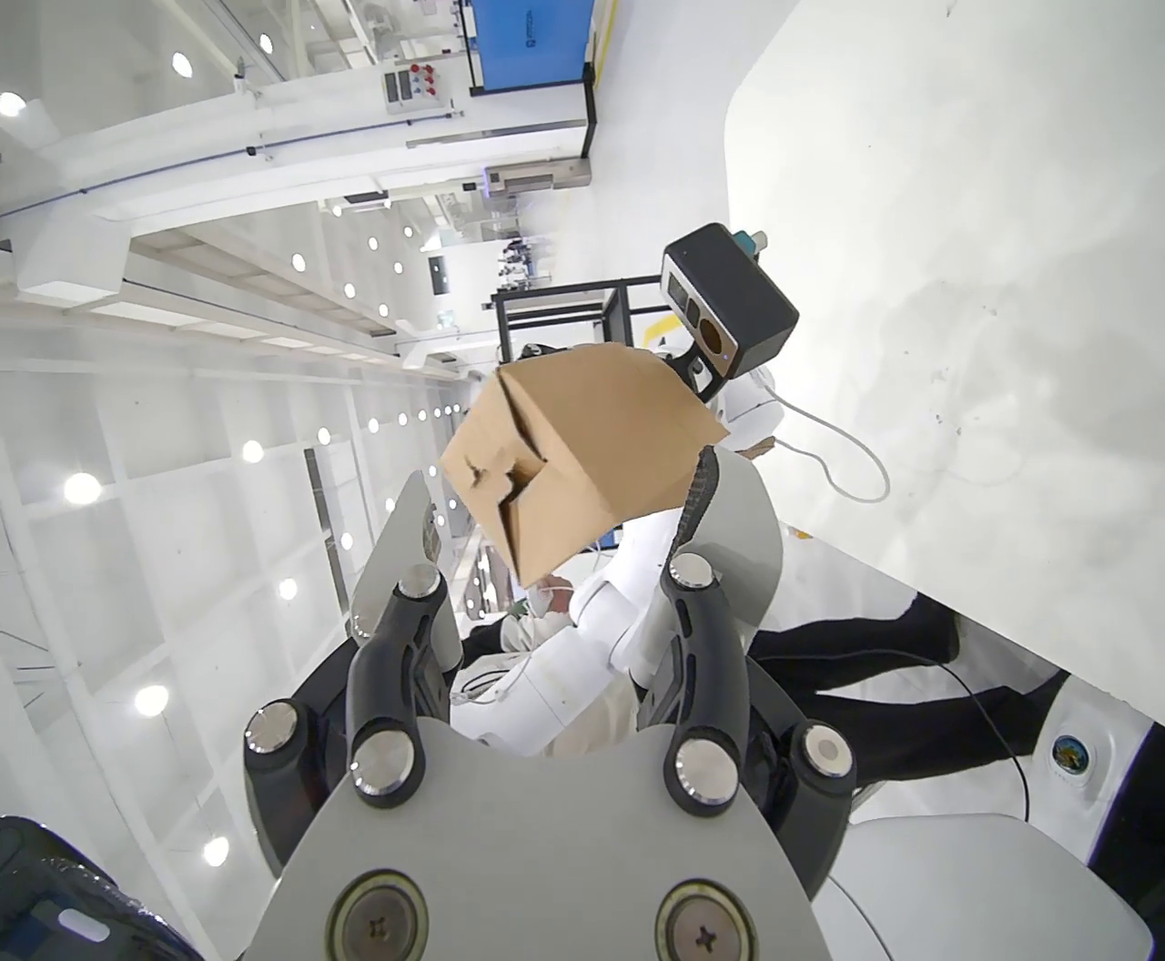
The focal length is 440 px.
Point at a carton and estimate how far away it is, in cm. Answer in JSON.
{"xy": [588, 439], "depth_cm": 19.6}
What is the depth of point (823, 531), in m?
0.52
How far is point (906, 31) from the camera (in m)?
0.30
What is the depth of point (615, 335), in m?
1.50
